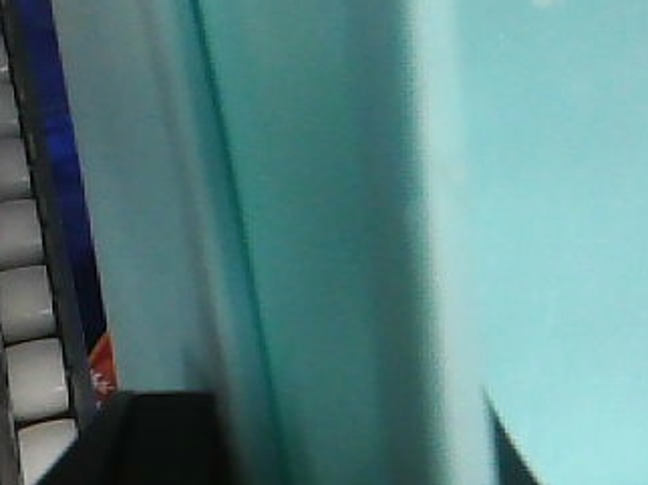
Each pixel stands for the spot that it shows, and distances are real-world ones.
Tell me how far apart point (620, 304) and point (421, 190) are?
151 millimetres

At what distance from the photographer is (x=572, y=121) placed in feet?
0.619

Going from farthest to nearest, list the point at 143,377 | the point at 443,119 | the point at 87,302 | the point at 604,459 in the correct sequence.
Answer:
the point at 87,302 > the point at 604,459 > the point at 143,377 > the point at 443,119

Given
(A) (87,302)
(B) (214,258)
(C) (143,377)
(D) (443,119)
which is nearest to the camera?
(D) (443,119)

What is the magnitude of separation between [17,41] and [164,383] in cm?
39.5

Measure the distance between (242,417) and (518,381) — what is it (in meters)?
0.120

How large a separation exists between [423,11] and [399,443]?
30 millimetres

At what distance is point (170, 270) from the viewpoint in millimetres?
115

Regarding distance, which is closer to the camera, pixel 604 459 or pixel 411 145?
pixel 411 145

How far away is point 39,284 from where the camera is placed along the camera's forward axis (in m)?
0.417

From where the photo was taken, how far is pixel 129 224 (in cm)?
14.5

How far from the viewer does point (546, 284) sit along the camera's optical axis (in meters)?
0.197

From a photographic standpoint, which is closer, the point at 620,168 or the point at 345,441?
the point at 345,441

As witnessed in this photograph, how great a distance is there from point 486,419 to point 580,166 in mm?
127

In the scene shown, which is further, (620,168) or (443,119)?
(620,168)

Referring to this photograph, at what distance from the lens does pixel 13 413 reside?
392 mm

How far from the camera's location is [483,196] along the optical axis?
187 millimetres

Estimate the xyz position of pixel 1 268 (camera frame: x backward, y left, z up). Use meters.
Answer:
(-0.419, 0.136, -0.011)

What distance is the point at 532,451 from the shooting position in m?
0.209

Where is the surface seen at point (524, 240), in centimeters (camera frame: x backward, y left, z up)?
(-19.2, -3.8, 0.1)

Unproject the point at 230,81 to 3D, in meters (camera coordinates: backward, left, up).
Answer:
(-0.087, 0.008, 0.014)

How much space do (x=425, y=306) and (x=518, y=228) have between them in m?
0.131

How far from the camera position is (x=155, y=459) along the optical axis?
9.0 cm
